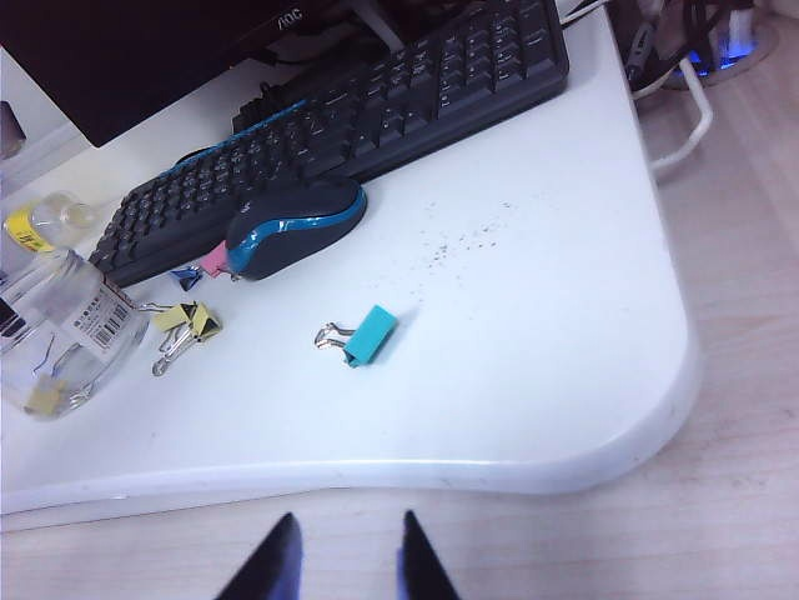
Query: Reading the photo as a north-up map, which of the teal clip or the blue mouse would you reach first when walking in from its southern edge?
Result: The teal clip.
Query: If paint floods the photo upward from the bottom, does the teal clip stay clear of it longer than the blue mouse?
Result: No.
